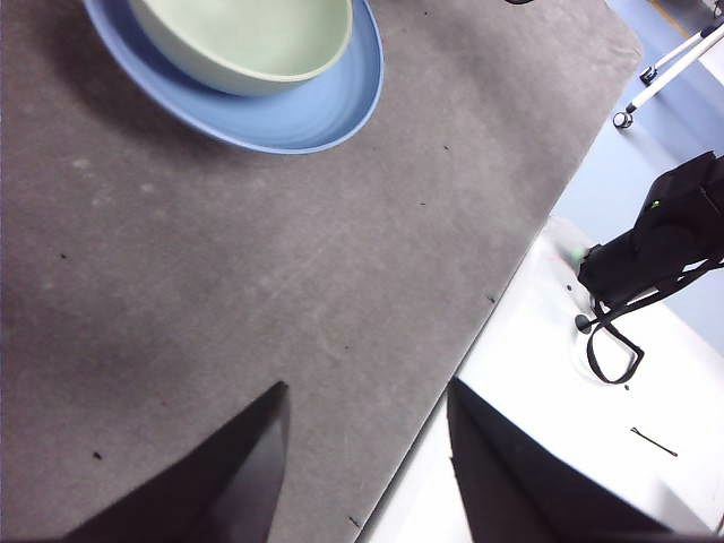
Operator: To move the black bag @ (662, 238) away from the middle of the image, do I slide it left or right?
Robot: right
Operator: In a 1x2 grid whose cells are indexed by increasing x, which cell contains the bowl @ (243, 39), column 1 or column 0?
Robot: column 0
